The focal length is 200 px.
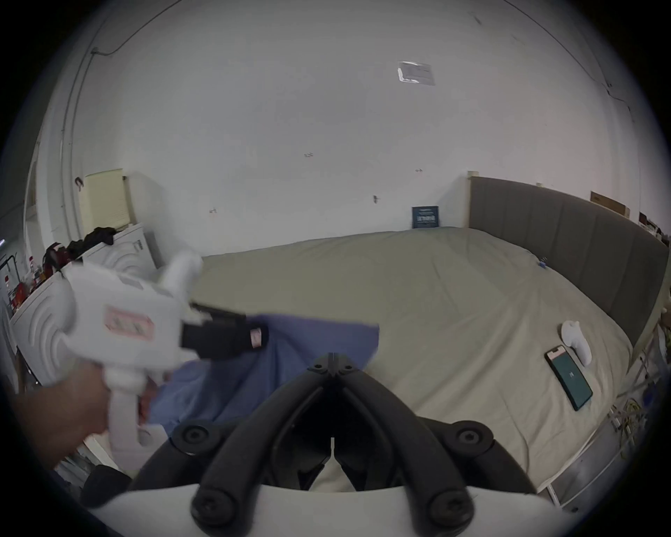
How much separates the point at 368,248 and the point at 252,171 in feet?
2.533

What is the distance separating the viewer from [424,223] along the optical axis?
111.5 centimetres

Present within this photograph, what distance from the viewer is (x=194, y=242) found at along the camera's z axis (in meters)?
1.128

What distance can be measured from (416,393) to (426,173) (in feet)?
3.679

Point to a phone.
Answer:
[569, 377]

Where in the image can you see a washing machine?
(108, 260)

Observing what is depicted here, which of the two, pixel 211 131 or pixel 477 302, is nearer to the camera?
pixel 477 302

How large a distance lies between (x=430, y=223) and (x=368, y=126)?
2.203 feet

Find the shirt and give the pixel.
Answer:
(318, 338)

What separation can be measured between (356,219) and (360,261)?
445 millimetres

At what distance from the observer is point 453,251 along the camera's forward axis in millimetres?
711

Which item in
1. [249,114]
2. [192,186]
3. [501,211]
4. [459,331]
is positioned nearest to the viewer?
[459,331]

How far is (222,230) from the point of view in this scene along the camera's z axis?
1.106 metres

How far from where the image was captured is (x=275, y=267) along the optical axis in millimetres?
778

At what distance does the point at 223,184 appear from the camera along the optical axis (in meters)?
0.986

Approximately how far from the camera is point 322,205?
3.508 feet

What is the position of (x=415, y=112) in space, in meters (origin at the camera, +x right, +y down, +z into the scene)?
(0.449, -0.884, 0.831)

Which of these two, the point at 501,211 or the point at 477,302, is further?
the point at 501,211

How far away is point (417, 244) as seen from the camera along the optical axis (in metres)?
0.824

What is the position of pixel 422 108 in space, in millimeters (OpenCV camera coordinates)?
(495, -915, 818)
